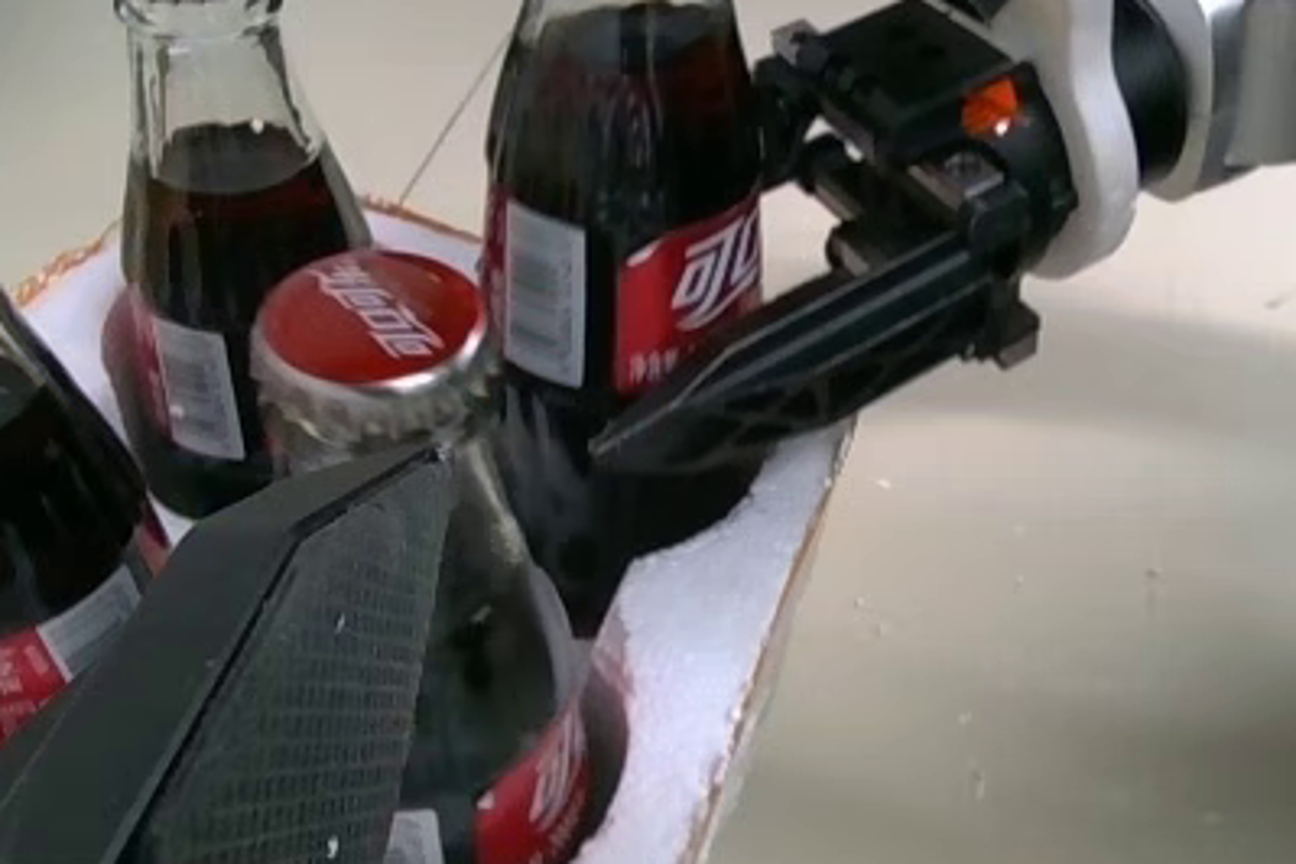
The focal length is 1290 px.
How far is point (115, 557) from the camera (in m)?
0.205
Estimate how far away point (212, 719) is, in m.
0.063
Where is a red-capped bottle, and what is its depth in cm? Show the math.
Position in the image: (622, 134)
Edges: (492, 175), (758, 175)
Span in the image = 758 − 492 = 266 px
Actual span ≈ 4.5 cm
Depth = focal length × actual span / span in the image = 1290 × 4.5 / 266 = 21.8 cm
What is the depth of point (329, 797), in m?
0.076
